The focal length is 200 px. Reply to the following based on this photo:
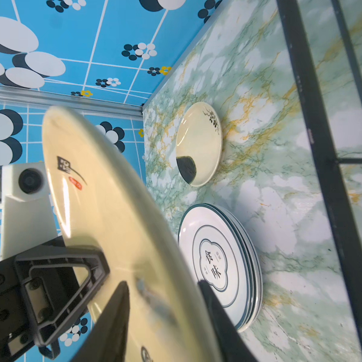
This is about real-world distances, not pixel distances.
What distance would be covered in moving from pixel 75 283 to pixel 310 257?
0.242 metres

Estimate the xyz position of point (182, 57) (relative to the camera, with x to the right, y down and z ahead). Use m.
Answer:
(0.002, -0.256, 0.450)

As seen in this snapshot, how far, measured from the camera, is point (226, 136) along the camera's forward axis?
0.345 m

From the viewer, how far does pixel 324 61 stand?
229 mm

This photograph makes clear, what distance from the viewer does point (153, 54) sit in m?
0.493

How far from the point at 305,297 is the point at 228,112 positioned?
0.826 feet

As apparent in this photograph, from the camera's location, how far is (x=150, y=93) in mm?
650

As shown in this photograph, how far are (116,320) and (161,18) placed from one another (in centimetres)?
48.8

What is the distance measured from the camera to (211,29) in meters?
0.373

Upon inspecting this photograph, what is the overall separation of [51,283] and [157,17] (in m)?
0.463

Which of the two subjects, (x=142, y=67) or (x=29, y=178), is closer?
(x=29, y=178)

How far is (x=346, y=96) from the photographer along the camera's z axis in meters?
0.215

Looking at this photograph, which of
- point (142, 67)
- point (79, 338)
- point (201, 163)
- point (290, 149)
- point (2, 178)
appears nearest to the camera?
point (79, 338)

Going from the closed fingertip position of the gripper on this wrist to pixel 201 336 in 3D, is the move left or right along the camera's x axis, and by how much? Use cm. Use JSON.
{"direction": "right", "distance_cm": 1.7}

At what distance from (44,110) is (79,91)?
12.5 centimetres

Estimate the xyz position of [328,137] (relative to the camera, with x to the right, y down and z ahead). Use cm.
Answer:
(5.9, -1.7, 9.1)

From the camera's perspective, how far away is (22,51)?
1.377ft

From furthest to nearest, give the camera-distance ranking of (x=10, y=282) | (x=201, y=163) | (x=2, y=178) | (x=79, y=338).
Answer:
(x=201, y=163) > (x=2, y=178) > (x=10, y=282) > (x=79, y=338)

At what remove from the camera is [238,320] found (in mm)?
275

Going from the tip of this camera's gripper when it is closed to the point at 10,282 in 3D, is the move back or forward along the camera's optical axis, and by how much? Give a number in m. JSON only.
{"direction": "forward", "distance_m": 0.044}

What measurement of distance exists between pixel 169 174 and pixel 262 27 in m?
0.311

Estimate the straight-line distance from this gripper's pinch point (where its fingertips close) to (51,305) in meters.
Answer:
0.111

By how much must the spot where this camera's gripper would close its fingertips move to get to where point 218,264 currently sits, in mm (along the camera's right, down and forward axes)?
(65, 68, 218)

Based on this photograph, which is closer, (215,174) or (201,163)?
(215,174)

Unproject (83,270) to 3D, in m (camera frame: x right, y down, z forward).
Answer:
(-0.071, 0.061, 0.141)

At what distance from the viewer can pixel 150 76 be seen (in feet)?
1.894
